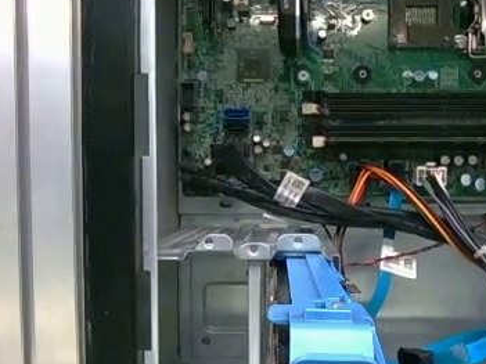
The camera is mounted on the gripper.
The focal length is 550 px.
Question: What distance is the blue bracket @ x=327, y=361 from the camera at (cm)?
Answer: Around 10.7 cm.

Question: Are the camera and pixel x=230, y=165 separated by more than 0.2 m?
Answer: yes

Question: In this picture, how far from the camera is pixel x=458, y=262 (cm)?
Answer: Close to 36.9 cm.

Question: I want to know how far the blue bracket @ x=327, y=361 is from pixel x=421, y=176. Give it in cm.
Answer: Estimated: 24.4 cm.

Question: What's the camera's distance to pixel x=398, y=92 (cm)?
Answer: 35.0 cm or so.

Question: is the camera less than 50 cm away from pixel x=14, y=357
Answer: yes

